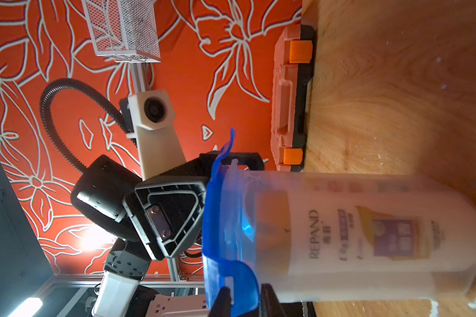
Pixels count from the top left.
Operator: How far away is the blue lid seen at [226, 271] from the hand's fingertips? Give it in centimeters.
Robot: 1.4cm.
